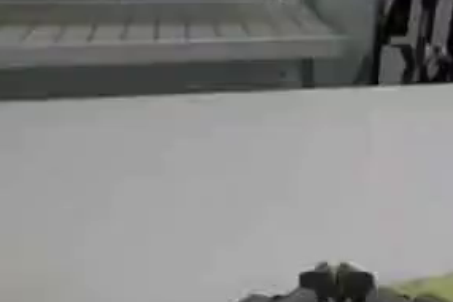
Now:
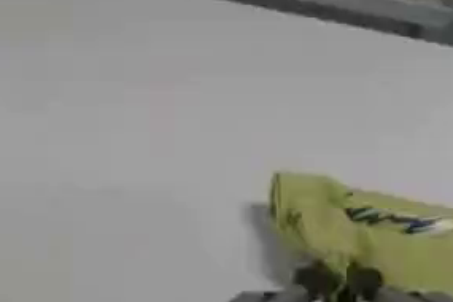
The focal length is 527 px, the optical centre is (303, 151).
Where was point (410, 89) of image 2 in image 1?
[353, 149]
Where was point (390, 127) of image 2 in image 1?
[352, 204]
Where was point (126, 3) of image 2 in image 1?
[19, 132]
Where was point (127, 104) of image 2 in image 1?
[64, 269]
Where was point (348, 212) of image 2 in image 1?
out of view
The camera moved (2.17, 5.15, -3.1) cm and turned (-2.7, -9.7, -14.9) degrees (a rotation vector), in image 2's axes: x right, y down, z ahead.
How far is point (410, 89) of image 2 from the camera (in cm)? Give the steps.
Same point in image 1: (353, 149)
Lens distortion: small
Without the rotation = (353, 149) rotated by (2.7, 9.7, 14.9) degrees = (447, 149)
Shift in y = 149 − 89 = 60 px
Pixels from centre = 149 − 151 = -2 px
Depth = (focal length × move down − pixels from centre × move ahead) ÷ shift = (527 × 5.15 − (-2) × (-3.1)) ÷ 60 = (2714.05 − 6.2) ÷ 60 = 2707.85 ÷ 60 = 45.1 cm
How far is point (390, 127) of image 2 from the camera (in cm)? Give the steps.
Same point in image 1: (352, 204)
Lens distortion: small
Without the rotation = (352, 204) rotated by (2.7, 9.7, 14.9) degrees = (430, 203)
Shift in y = 203 − 127 = 76 px
Pixels from centre = 203 − 151 = 52 px
Depth = (focal length × move down − pixels from centre × move ahead) ÷ shift = (527 × 5.15 − 52 × (-3.1)) ÷ 76 = (2714.05 − (-161.2)) ÷ 76 = 2875.25 ÷ 76 = 37.8 cm
